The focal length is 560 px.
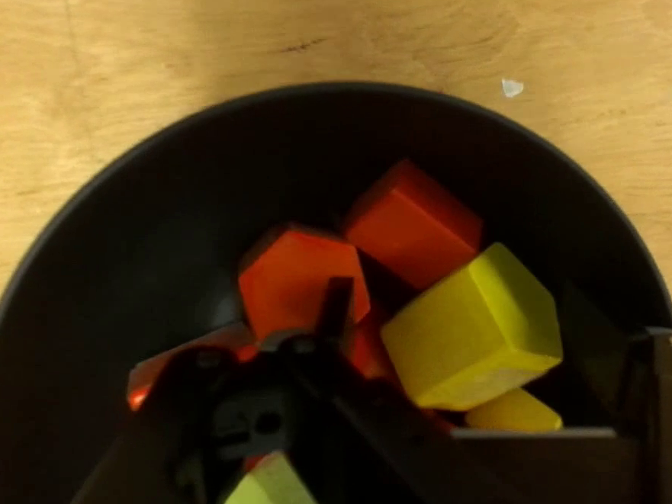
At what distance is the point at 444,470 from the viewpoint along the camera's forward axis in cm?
7.5

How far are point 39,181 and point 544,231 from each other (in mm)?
159

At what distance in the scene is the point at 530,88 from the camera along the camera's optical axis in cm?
19.3

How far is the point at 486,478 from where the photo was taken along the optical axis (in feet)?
0.24

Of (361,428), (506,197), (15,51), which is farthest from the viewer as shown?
(15,51)

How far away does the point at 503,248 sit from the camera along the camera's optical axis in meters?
0.17

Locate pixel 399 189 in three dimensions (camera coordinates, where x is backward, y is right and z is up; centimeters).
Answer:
(-15.3, 1.7, 1.7)

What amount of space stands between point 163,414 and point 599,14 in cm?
18.9

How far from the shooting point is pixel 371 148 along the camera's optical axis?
14.9 cm

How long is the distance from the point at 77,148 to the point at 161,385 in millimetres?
112

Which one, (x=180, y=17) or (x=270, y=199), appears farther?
(x=180, y=17)

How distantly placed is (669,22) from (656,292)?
11.6 centimetres

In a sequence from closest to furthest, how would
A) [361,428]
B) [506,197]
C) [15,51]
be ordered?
1. [361,428]
2. [506,197]
3. [15,51]

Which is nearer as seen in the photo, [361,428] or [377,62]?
[361,428]

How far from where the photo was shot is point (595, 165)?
19.7cm

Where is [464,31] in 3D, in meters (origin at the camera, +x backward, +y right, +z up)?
(-0.190, 0.044, 0.075)

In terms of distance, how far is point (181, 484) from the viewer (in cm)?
8.3

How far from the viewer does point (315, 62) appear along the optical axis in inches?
7.43

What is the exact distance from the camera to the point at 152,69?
7.34 inches

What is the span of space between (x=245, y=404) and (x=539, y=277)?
101 mm

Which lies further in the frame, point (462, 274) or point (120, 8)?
point (120, 8)

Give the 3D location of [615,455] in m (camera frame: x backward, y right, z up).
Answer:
(-0.088, 0.045, -0.033)

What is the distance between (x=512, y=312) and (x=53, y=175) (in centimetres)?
15.1
